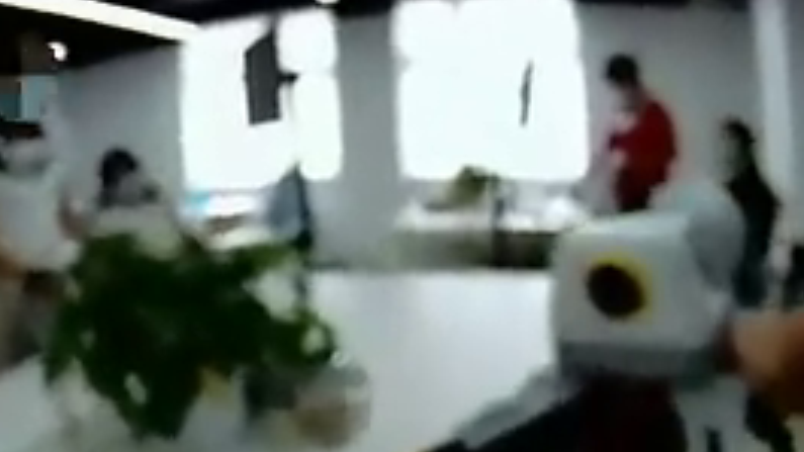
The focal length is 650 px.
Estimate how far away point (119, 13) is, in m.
4.807
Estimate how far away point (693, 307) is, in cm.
22.9
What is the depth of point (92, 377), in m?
0.832
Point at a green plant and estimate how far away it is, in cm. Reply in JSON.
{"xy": [153, 326], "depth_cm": 74.1}
